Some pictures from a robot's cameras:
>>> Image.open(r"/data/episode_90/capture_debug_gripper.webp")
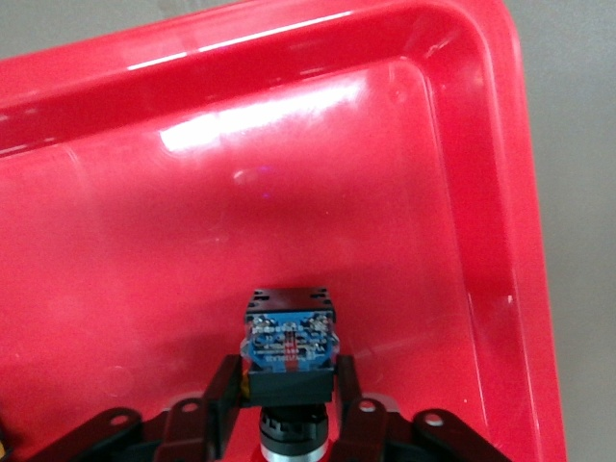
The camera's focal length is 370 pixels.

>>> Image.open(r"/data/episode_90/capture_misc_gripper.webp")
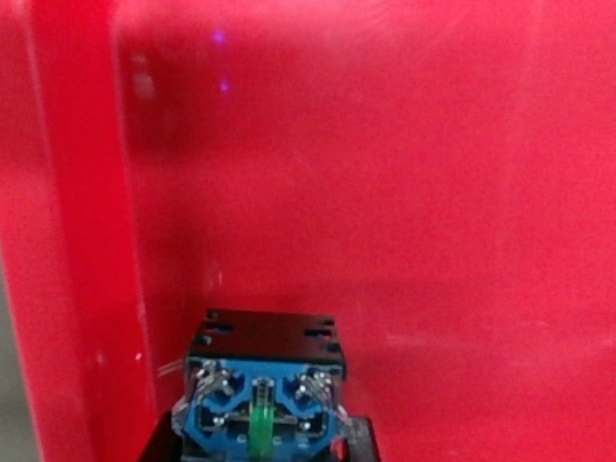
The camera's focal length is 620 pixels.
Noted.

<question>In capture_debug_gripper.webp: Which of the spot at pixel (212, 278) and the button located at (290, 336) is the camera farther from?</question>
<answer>The spot at pixel (212, 278).</answer>
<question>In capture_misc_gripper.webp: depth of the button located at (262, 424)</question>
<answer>12.6 cm.</answer>
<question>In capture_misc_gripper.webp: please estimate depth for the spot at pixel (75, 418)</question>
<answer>14.8 cm.</answer>
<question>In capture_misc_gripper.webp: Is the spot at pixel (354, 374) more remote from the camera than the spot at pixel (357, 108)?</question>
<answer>Yes.</answer>
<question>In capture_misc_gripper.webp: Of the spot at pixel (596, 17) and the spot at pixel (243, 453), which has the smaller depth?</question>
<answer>The spot at pixel (243, 453).</answer>
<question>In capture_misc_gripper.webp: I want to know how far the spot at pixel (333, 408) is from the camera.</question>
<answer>12.9 cm.</answer>
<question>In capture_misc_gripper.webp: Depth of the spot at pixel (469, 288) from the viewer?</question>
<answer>18.0 cm.</answer>
